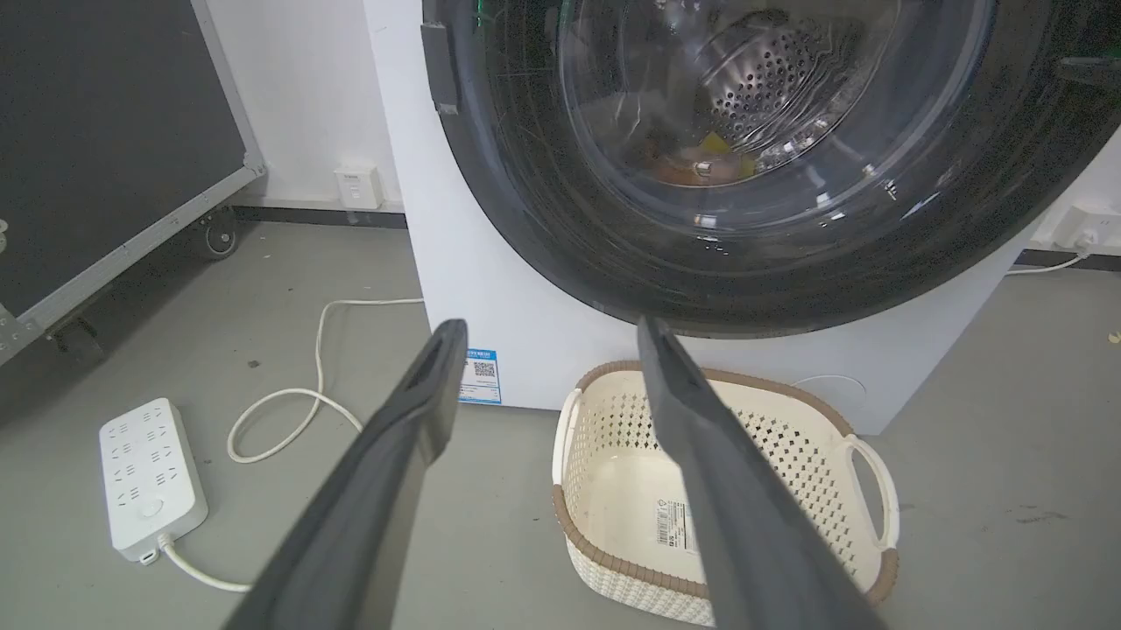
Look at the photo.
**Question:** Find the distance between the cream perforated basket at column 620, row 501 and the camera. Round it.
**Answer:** 53 cm

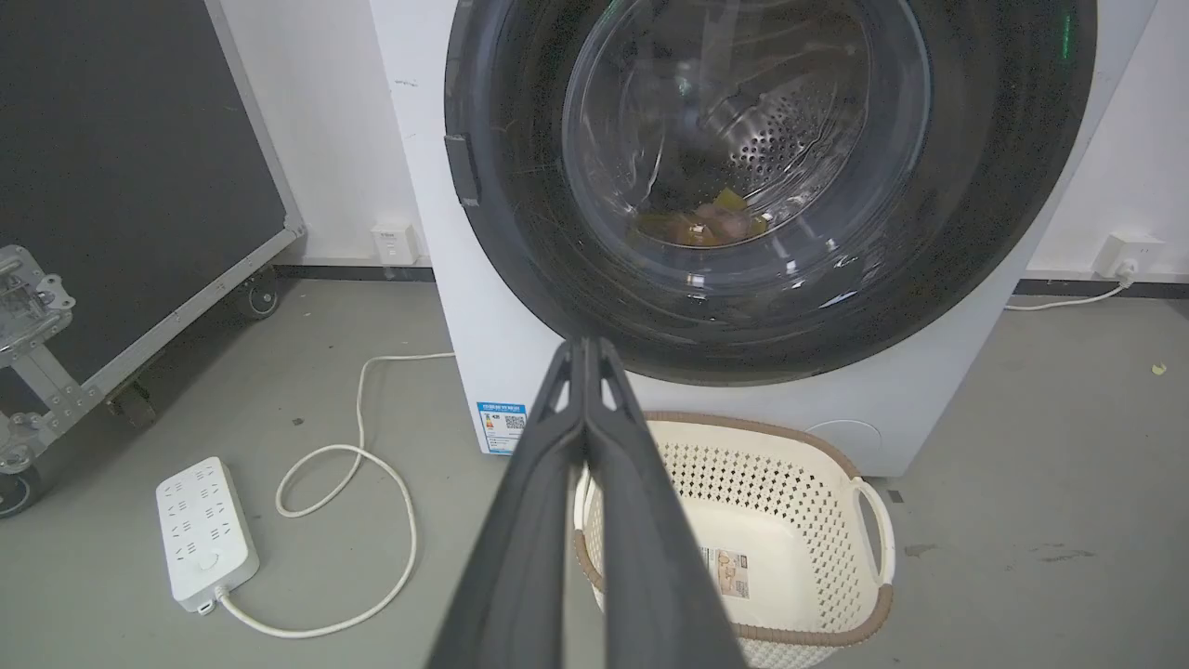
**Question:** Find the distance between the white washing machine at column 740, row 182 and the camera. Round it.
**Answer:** 45 cm

